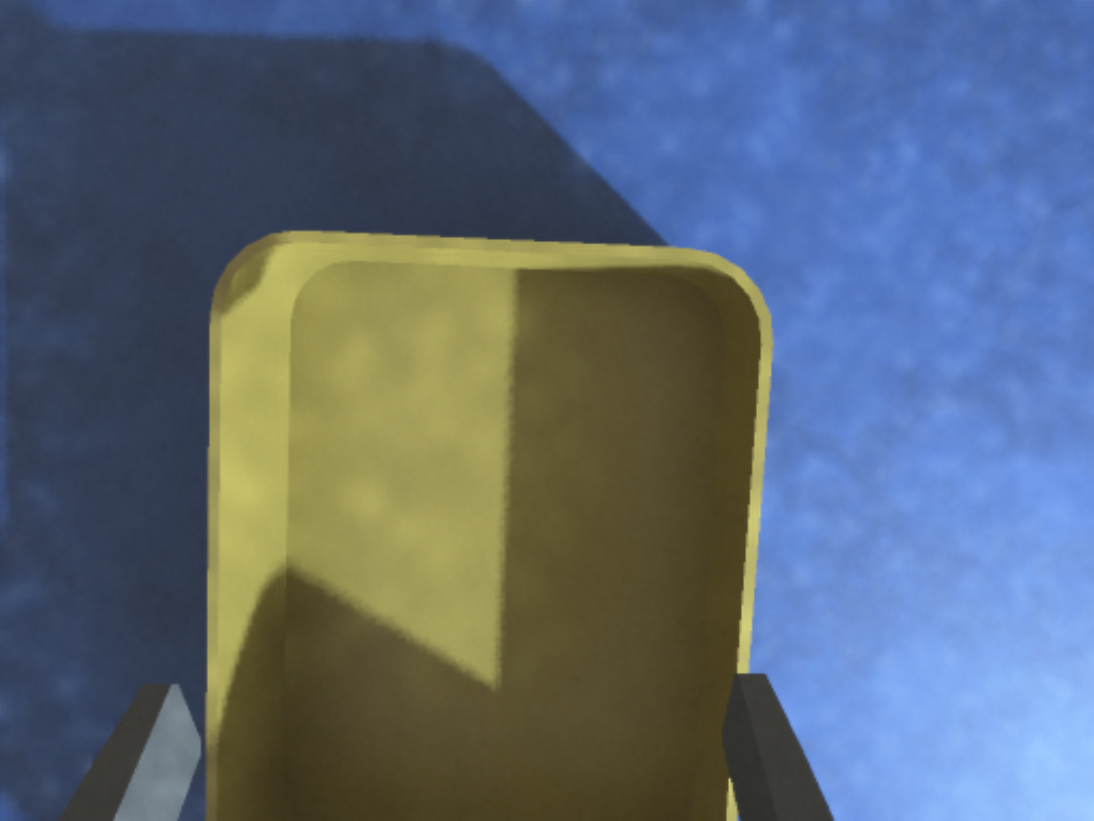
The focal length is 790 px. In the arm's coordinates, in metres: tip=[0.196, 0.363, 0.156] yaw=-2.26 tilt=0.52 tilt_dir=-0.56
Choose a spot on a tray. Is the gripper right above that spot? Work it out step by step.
Tray: at (479, 529)
Going straight down, the gripper lands at: (512, 544)
Offset right in the image: about -0.009 m
Offset up in the image: about 0.004 m
Image right, in the arm's axes = (cos(yaw), sin(yaw)) = (cos(-2.26), sin(-2.26)) = (-0.636, -0.772)
Image up, in the arm's axes = (-sin(yaw), cos(yaw)) = (0.772, -0.636)
Move = offset right * image right + offset up * image up = -0.009 * (-0.636, -0.772) + 0.004 * (0.772, -0.636) = (0.009, 0.004) m
Target = tip + move = (0.196, 0.363) + (0.009, 0.004) = (0.205, 0.367) m
Length of the move = sqrt(0.009^2 + 0.004^2) = 0.010 m
Lined up (within 0.02 m)? 0.010 < 0.02, so yes
